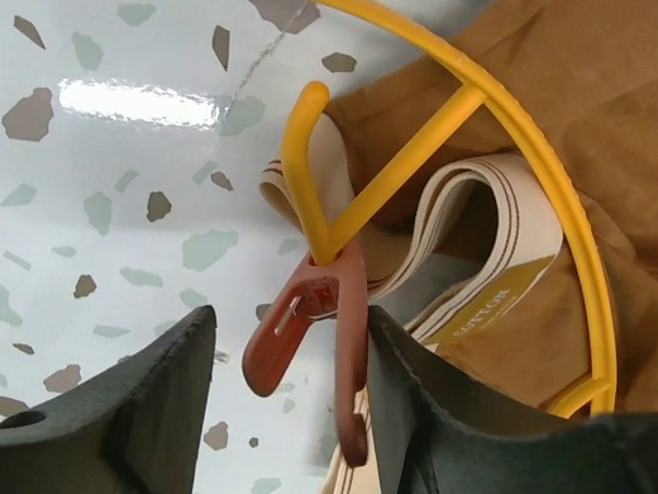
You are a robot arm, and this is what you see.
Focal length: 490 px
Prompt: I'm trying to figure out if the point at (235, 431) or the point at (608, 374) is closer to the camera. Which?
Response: The point at (608, 374).

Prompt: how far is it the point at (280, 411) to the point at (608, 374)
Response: 5 in.

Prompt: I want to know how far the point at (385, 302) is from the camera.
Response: 8 in.

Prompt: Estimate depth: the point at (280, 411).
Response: 9 in.

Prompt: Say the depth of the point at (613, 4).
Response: 5 in.

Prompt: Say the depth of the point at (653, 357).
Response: 7 in.

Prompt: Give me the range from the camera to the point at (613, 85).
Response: 5 in.

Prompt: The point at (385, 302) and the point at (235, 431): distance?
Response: 4 in.

